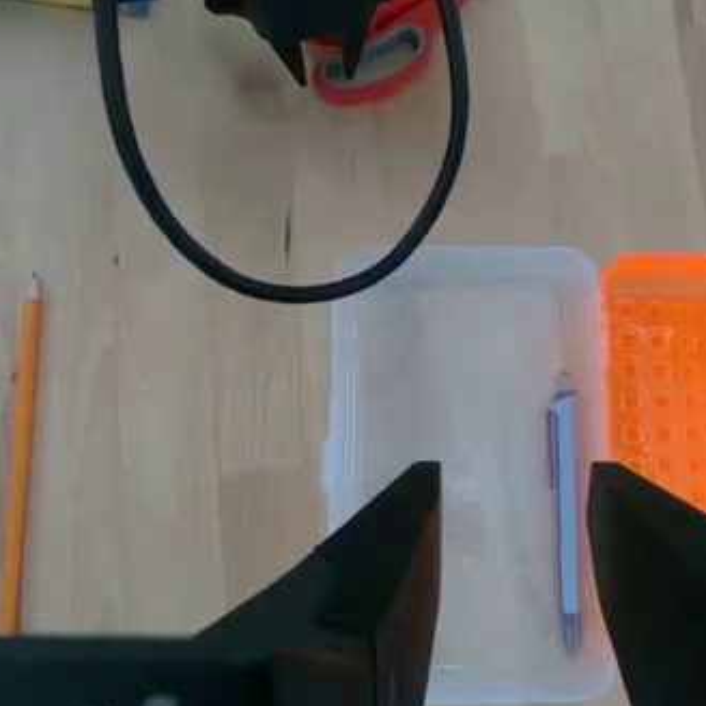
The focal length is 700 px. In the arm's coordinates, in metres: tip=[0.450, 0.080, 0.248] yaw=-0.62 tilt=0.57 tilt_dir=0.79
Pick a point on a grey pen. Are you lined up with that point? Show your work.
Grey pen: at (569, 511)
Where the gripper would land: (411, 520)
Offset right in the image ≈ 0.080 m
Offset up in the image ≈ 0.005 m
Image right, in the arm's axes = (cos(yaw), sin(yaw)) = (cos(-0.62), sin(-0.62)) = (0.814, -0.581)
Image up, in the arm's axes = (-sin(yaw), cos(yaw)) = (0.581, 0.814)
Move = offset right × image right + offset up × image up = 0.080 × (0.814, -0.581) + 0.005 × (0.581, 0.814) = (0.068, -0.042) m
Target = tip + move = (0.450, 0.080) + (0.068, -0.042) = (0.518, 0.038) m
Distance to move = √(0.068² + (-0.042)²) = 0.080 m
Lined up (within 0.02 m)? 0.080 ≥ 0.02, so no
